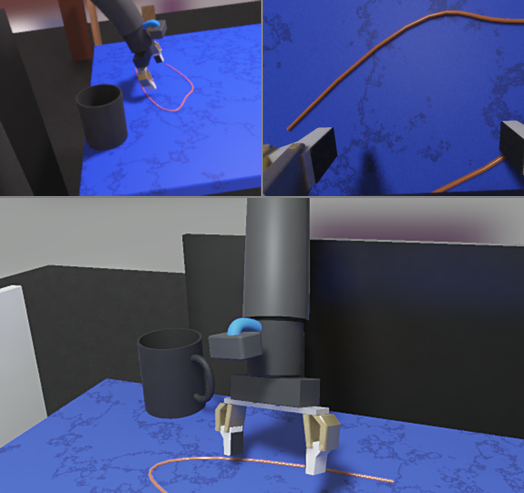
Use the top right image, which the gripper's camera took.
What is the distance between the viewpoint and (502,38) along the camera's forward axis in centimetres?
13.2

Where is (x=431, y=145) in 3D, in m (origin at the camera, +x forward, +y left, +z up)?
(0.148, -0.031, -0.039)

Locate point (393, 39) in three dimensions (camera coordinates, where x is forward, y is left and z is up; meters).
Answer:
(0.164, -0.001, 0.053)

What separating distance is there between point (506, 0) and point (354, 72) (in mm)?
143

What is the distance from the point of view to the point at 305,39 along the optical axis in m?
0.20

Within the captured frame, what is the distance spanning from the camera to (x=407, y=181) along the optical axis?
0.15m

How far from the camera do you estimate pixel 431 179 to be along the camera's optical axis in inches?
5.76

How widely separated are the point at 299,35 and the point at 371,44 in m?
0.08

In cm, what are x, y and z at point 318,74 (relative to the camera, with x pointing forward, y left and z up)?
(18.8, 7.1, 2.3)

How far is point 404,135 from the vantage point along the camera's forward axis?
15.6cm

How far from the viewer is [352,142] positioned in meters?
0.17

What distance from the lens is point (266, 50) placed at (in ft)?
0.70

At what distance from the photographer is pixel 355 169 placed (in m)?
0.17

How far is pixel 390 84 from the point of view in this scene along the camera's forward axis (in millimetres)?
162

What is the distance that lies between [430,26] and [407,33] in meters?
0.02
